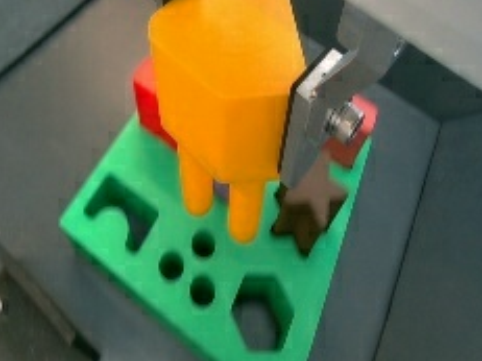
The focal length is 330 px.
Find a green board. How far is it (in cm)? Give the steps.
Position in the image: (184, 270)
Endpoints: (70, 205), (328, 282)
Size in pixels = sqrt((328 - 70)^2 + (282 - 205)^2) = 269 px
Physical size: about 23.9 cm
Distance from the camera = focal length * physical size / size in pixels = 330 * 23.9 / 269 = 29.3 cm
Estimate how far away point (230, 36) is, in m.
0.125
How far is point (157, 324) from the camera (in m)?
0.309
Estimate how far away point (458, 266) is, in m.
0.304
